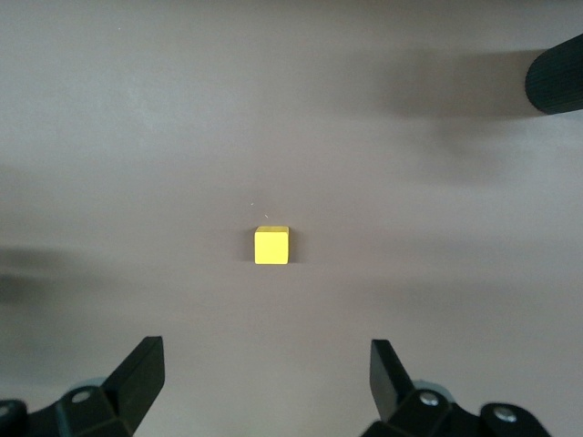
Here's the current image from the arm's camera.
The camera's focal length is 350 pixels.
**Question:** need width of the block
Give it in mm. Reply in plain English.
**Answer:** About 53 millimeters.

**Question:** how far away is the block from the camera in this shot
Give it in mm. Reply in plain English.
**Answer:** It's roughly 529 millimeters from the lens.

